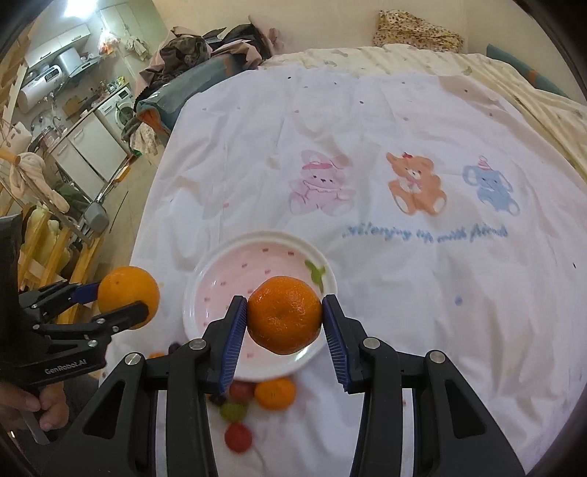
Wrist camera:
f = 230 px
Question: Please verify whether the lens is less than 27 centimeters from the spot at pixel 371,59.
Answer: No

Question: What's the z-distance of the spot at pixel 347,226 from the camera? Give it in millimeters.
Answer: 307 millimeters, roughly.

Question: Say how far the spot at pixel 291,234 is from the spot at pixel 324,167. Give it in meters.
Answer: Just about 0.156 meters.

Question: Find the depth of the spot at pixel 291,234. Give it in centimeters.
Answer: The camera is 31.2 centimeters from the spot at pixel 291,234.

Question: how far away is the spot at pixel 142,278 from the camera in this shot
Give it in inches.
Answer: Maybe 6.8 inches.

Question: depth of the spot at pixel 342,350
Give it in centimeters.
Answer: It's roughly 7.7 centimeters from the lens.

